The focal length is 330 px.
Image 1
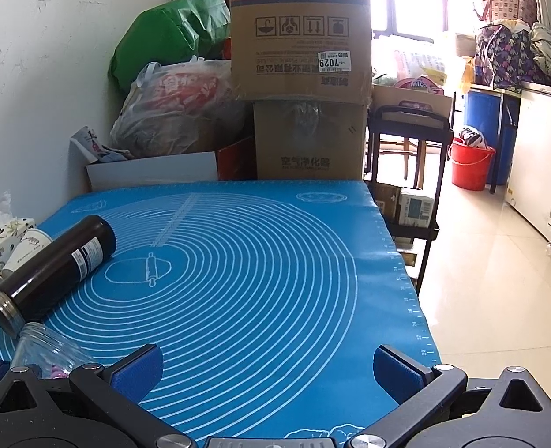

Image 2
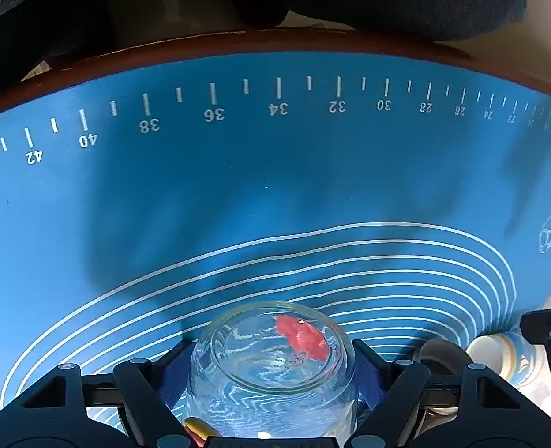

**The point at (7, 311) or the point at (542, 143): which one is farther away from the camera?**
point at (542, 143)

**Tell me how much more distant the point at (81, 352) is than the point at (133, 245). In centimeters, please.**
2.3

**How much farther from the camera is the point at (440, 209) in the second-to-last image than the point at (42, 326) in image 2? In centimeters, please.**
154.9

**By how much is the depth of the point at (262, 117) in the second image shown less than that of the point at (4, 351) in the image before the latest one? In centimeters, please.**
15.9

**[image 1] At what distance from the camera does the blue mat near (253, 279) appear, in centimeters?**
36.5

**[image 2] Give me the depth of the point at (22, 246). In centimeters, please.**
9.2

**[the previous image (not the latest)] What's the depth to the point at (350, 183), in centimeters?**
65.2

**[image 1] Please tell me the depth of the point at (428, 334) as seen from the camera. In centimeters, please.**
27.1

